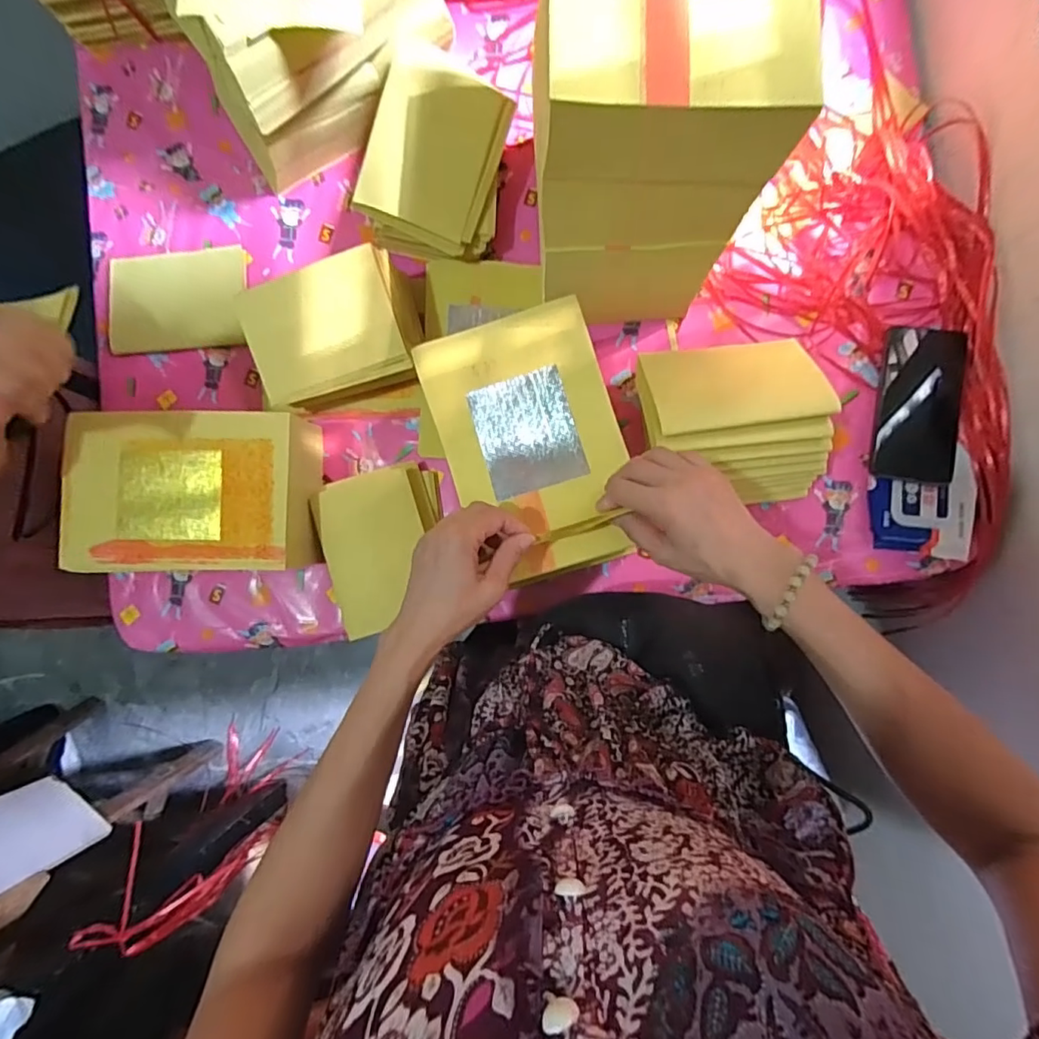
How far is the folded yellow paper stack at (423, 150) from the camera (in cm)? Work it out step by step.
Endpoints: (460, 63), (408, 254)
True size ≈ 21.2 cm
Apparent size = √((460 - 408)² + (254 - 63)²) = 198 px
Focal length ≈ 550 px
Depth = focal length × true size / apparent size = 550 × 21.2 / 198 = 58.9 cm
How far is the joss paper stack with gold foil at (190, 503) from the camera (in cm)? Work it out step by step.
Endpoints: (61, 485), (322, 485)
True size ≈ 28.1 cm
Apparent size = 322 - 61 = 261 px
Depth = focal length × true size / apparent size = 550 × 28.1 / 261 = 59.2 cm
